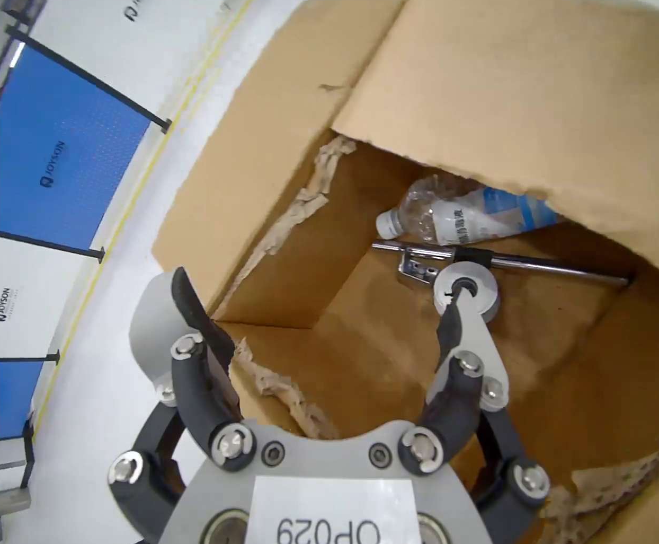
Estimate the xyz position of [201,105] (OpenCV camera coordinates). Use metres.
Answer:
(-1.029, -1.337, 1.967)

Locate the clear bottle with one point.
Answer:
(444,214)

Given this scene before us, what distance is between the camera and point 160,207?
77.05 inches

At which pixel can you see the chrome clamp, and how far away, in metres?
(416, 268), 0.283 metres

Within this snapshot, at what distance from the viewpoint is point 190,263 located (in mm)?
223

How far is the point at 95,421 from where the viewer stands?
182.7 centimetres

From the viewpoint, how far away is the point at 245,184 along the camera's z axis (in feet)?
0.682

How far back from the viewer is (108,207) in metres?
2.237

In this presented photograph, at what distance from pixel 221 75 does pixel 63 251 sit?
7.006 feet

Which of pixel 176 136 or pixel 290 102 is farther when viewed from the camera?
pixel 176 136

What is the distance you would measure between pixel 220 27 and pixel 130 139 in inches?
48.71

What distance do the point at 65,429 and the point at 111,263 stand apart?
1650 mm

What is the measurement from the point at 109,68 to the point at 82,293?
2.120m

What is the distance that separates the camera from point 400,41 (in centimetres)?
16.9

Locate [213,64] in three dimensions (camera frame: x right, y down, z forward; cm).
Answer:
(-95.9, -172.4, 201.6)

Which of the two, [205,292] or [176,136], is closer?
[205,292]

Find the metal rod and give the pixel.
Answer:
[550, 269]

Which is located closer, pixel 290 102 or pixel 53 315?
pixel 290 102

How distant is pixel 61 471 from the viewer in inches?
78.61

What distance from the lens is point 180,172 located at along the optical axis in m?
1.902
